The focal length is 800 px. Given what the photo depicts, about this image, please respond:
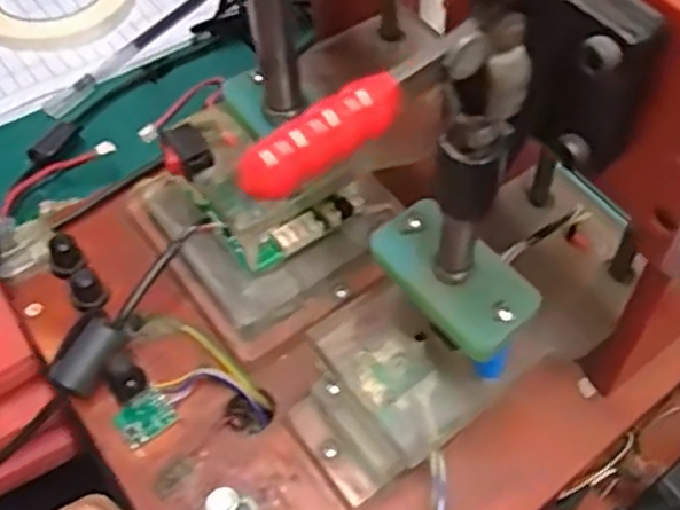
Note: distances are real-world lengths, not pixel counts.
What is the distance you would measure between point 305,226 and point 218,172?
0.149ft

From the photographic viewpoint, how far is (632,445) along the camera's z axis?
362mm

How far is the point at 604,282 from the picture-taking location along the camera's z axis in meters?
0.322

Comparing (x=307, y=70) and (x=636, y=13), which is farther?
(x=307, y=70)

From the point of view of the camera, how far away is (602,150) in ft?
0.699

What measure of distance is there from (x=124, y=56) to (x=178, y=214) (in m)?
0.224

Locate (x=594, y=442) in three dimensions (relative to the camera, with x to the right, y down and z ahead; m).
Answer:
(0.109, 0.080, 0.332)

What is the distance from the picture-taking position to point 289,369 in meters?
0.357

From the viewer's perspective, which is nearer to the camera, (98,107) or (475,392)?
(475,392)

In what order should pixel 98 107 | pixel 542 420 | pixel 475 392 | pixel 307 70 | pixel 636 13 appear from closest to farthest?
pixel 636 13, pixel 475 392, pixel 542 420, pixel 307 70, pixel 98 107

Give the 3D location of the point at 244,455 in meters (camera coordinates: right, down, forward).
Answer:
(-0.037, 0.081, 0.339)

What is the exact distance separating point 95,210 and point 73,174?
107 mm

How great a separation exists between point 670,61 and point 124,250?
28.4 centimetres

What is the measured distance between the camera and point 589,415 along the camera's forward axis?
0.338 m

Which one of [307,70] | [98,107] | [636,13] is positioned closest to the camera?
[636,13]

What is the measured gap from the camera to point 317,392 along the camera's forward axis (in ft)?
1.100

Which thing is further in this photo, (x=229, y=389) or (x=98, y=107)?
(x=98, y=107)

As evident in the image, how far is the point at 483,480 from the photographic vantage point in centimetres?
33.0

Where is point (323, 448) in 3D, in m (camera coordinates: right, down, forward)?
(-0.005, 0.077, 0.327)

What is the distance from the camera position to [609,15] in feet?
0.604

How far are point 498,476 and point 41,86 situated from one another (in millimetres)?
397

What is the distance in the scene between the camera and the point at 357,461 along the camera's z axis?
12.65 inches

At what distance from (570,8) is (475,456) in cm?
20.7
